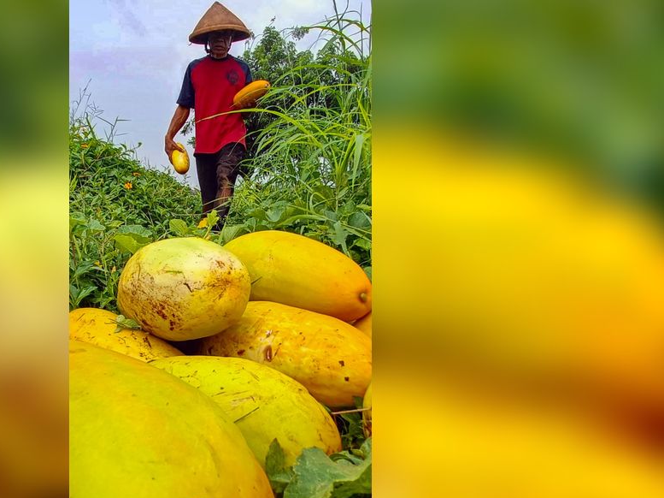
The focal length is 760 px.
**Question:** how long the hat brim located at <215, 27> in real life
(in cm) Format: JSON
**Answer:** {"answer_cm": 36.3}

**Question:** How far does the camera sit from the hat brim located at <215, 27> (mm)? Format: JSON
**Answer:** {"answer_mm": 4703}

